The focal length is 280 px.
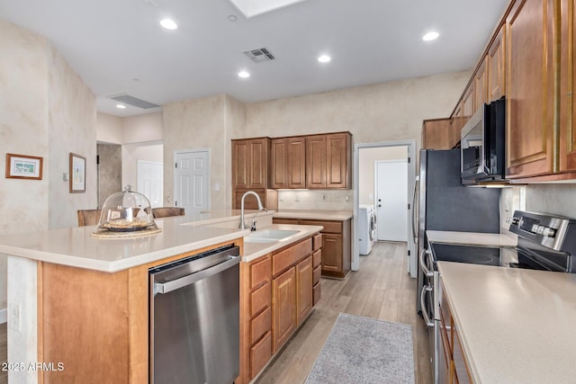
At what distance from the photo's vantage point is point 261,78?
4.28 m

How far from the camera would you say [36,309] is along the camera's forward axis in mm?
1288

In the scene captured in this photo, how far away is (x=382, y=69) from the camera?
3941 mm

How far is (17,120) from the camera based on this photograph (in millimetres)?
2871

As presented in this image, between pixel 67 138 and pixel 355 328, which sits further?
pixel 67 138

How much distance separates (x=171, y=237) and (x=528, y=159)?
5.49 feet

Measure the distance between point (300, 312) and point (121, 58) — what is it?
377 cm

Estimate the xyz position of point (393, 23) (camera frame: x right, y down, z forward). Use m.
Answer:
(1.07, -1.71, 2.88)

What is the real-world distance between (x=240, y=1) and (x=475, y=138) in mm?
2345

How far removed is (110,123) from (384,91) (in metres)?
5.83

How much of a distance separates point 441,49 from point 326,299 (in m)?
3.27

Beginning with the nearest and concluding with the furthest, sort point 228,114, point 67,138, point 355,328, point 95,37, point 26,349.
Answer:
1. point 26,349
2. point 355,328
3. point 95,37
4. point 67,138
5. point 228,114

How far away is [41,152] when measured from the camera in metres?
3.08

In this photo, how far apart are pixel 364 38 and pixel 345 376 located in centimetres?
324

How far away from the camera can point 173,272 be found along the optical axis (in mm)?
1277

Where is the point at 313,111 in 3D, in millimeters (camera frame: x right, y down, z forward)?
(447, -1396, 4934)

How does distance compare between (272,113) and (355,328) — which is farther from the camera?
(272,113)

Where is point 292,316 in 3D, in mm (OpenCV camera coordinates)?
(41, 1039, 2367)

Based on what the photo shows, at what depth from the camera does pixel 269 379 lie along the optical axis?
75.6 inches

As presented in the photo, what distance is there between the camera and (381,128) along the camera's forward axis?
14.7 ft

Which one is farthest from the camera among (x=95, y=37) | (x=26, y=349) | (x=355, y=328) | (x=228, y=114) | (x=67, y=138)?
(x=228, y=114)

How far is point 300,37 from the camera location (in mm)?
3121

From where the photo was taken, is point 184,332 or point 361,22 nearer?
point 184,332
